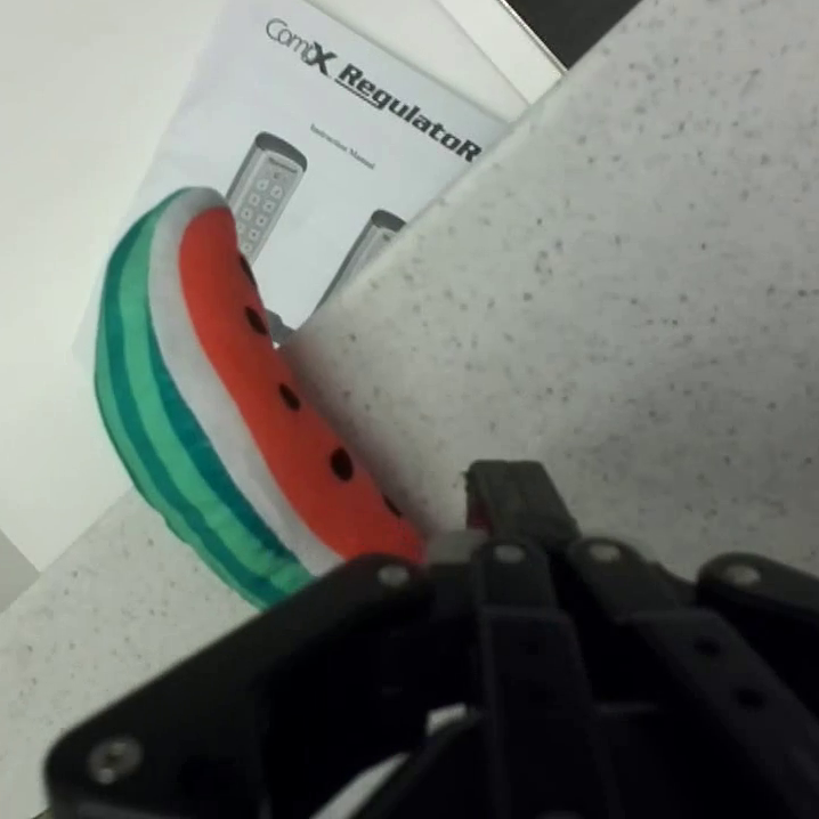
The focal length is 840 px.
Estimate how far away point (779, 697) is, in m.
0.089
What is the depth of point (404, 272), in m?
0.221
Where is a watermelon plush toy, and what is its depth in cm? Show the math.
Position in the image: (246, 472)
Edge pixels: (129, 472), (293, 378)
Apparent size = sqrt((293 - 129)^2 + (472 - 378)^2) = 189 px
Real size ≈ 4.6 cm
Distance = focal length * real size / apparent size = 840 * 4.6 / 189 = 20.4 cm
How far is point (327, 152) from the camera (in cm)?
37.4
